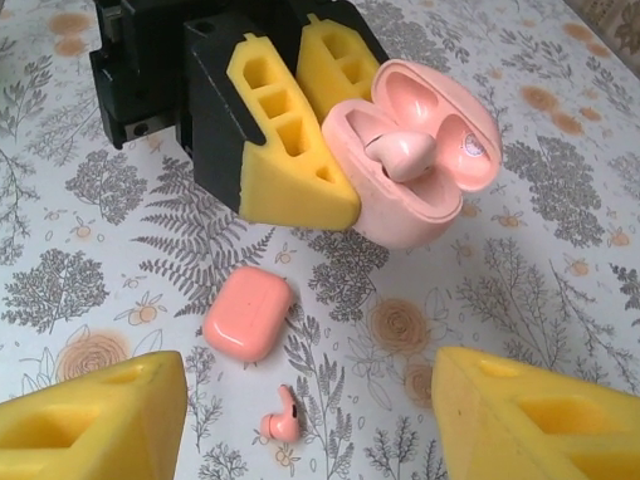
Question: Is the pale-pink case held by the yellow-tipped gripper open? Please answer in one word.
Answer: Yes

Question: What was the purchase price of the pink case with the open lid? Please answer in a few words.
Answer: The photo cannot show that.

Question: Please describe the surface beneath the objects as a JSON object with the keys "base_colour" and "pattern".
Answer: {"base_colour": "white", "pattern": "grey foliage and orange flowers"}

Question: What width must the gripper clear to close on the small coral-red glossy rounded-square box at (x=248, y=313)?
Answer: ~0.045 metres

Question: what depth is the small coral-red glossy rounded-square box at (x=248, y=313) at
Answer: ~0.301 metres

